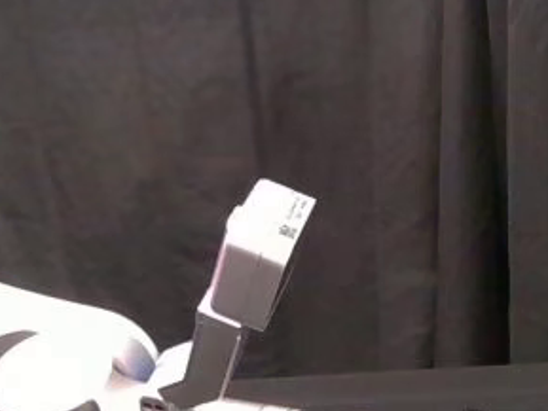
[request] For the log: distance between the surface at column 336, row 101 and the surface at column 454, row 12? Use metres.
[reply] 0.255m
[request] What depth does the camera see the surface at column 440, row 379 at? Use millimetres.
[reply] 690mm
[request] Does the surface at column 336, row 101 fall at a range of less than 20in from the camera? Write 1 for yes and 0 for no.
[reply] 0
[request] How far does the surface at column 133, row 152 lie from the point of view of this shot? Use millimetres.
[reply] 1207mm
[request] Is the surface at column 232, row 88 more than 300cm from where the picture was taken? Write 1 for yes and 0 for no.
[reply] 0
